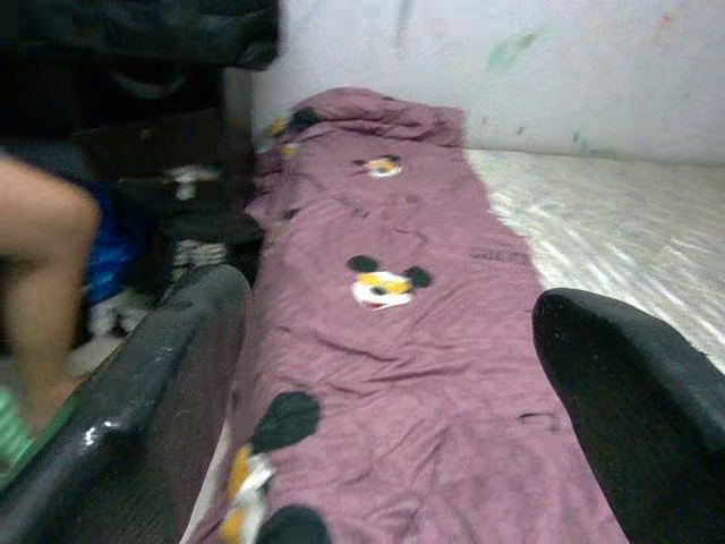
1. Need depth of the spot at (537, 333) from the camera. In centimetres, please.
Around 10.3 centimeters.
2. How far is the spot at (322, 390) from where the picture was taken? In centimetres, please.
Around 53.3 centimeters.
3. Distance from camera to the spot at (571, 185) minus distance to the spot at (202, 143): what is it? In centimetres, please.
Around 24.2 centimeters.
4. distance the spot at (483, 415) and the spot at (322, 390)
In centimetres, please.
Around 18.5 centimeters.
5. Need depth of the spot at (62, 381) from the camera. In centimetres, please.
Around 87.0 centimeters.
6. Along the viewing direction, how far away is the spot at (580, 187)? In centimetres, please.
Around 119.1 centimeters.
